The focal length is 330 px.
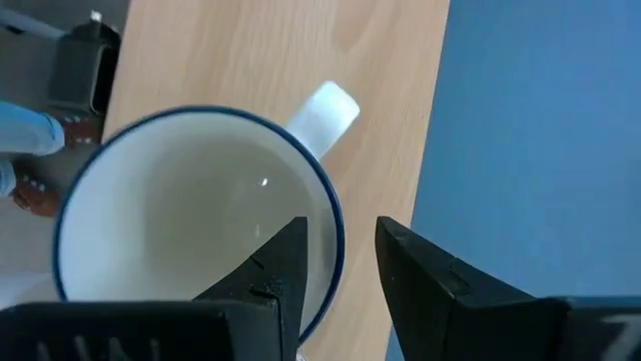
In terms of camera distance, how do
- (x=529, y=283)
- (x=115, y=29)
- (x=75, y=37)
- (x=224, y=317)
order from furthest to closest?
(x=529, y=283), (x=115, y=29), (x=75, y=37), (x=224, y=317)

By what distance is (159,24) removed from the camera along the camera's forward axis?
19.9 centimetres

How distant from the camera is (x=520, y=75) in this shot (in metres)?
0.27

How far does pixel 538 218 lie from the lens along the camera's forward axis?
0.888 feet

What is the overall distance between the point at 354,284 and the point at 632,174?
0.26 meters

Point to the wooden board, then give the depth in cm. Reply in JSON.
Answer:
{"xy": [250, 50], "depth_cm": 20.4}

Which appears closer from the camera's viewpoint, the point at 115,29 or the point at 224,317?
the point at 224,317

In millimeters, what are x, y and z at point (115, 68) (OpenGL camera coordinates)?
(-125, 69, -198)

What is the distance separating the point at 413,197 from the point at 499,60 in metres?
0.16

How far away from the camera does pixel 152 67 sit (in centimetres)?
19.7

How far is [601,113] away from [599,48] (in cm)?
5.6

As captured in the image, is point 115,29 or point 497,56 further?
point 497,56

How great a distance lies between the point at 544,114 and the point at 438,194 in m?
0.11

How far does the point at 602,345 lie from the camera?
0.04m

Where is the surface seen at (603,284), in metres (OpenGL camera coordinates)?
(0.239, -0.086, -0.271)

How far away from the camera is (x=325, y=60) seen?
0.692 ft

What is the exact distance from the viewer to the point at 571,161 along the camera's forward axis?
0.893ft

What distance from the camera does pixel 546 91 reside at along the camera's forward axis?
0.895 ft
